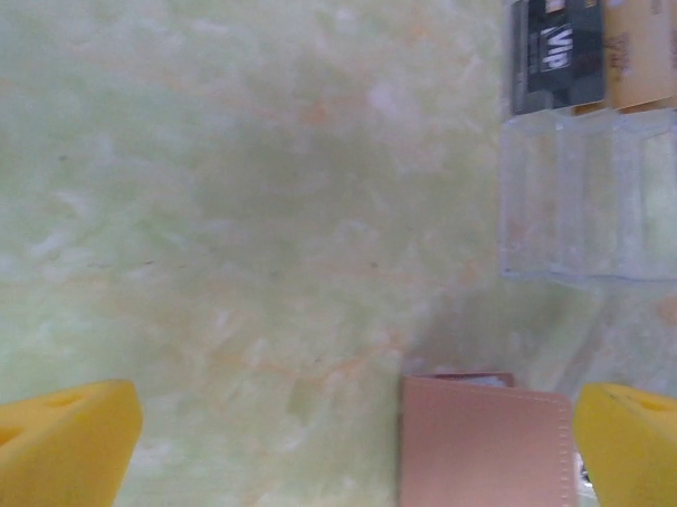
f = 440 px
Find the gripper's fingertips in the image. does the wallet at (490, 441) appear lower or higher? lower
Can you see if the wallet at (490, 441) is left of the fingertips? no
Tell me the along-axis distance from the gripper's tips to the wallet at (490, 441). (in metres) 0.061 metres
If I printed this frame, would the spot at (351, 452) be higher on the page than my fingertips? no
